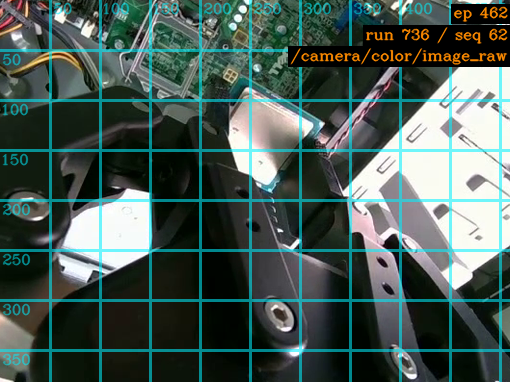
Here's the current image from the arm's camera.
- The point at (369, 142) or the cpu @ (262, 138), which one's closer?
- The cpu @ (262, 138)
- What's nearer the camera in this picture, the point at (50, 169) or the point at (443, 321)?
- The point at (50, 169)
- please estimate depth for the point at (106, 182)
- 0.104 m
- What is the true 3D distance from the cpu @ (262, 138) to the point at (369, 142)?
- 0.084 m
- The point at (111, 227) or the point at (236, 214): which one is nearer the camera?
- The point at (236, 214)
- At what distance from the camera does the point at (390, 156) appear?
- 0.205 m
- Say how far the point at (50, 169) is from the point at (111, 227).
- 0.180 m
